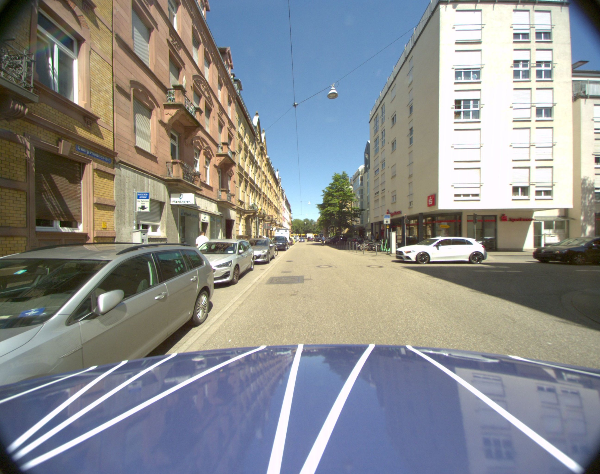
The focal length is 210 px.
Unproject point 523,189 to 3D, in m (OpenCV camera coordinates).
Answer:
(16.16, -3.64, 15.29)

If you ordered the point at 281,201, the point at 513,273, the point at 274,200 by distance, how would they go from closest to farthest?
the point at 513,273, the point at 274,200, the point at 281,201

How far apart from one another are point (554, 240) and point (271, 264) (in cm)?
2302

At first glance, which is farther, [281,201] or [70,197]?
[281,201]

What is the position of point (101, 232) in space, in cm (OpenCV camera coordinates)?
(-649, -21, 686)

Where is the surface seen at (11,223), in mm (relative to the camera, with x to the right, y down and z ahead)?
(-6708, -376, 4886)

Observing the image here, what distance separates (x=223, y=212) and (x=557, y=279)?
61.1 feet

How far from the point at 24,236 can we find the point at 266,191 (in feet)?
112

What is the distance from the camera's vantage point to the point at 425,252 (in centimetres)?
1057

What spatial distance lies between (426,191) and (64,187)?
19.7 meters

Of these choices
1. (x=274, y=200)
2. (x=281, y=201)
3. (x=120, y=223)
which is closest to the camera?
(x=120, y=223)

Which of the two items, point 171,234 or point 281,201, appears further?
point 281,201

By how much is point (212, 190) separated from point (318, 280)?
11.6 m

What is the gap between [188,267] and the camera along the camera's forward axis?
12.5 feet

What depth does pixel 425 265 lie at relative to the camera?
10.9 meters

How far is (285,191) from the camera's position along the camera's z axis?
7705 centimetres

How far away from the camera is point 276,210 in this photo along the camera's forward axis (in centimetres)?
5173

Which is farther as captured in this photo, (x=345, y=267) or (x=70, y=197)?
(x=345, y=267)

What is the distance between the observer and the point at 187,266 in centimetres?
378

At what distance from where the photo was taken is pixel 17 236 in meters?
4.99

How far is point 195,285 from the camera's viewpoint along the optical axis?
3786 millimetres

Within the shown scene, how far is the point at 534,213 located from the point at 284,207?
63025 millimetres

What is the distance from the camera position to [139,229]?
347 inches
